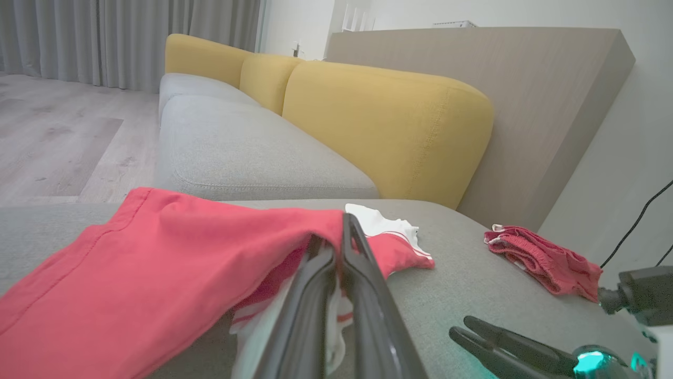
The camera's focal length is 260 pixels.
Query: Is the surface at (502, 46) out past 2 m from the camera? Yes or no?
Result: No
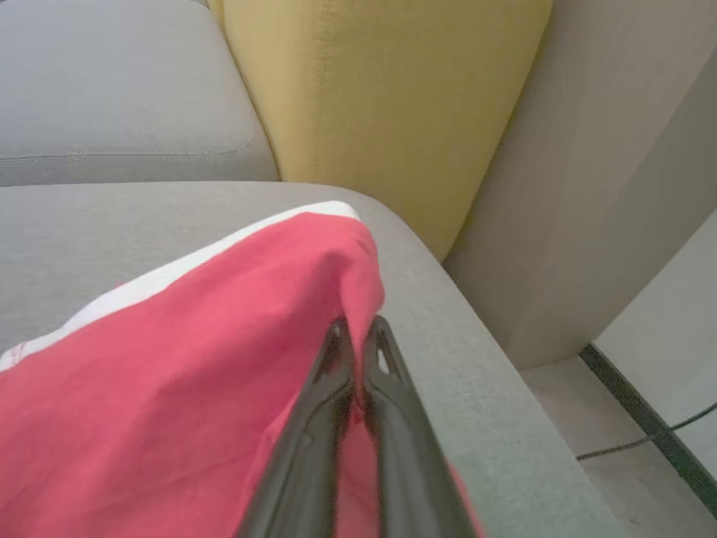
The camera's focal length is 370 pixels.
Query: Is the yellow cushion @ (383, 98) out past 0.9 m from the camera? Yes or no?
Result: No
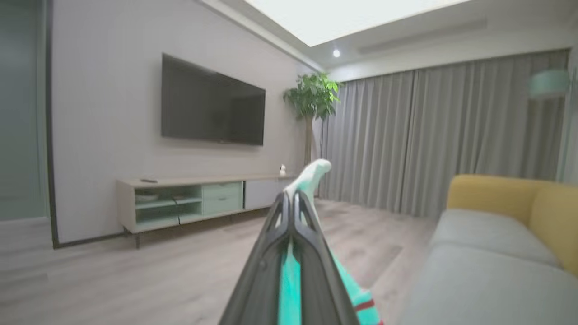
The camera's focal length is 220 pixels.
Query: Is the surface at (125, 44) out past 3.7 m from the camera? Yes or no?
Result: No
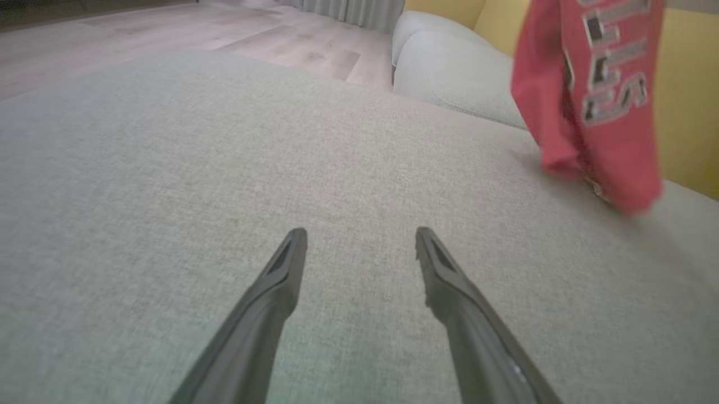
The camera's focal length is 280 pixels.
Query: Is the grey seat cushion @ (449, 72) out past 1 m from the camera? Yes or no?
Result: No
